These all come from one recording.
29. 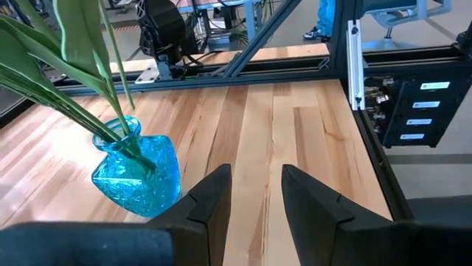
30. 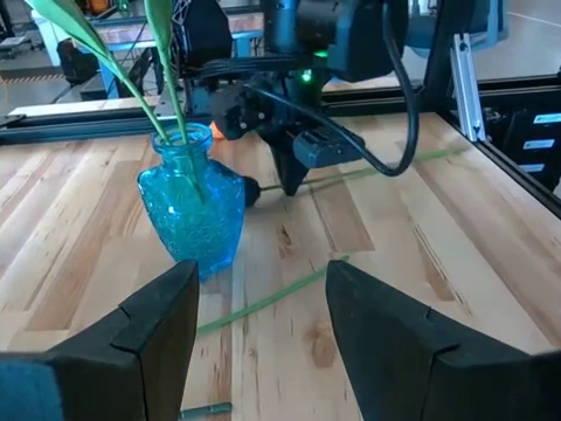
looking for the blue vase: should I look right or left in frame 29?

Left

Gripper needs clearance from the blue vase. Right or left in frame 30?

Right

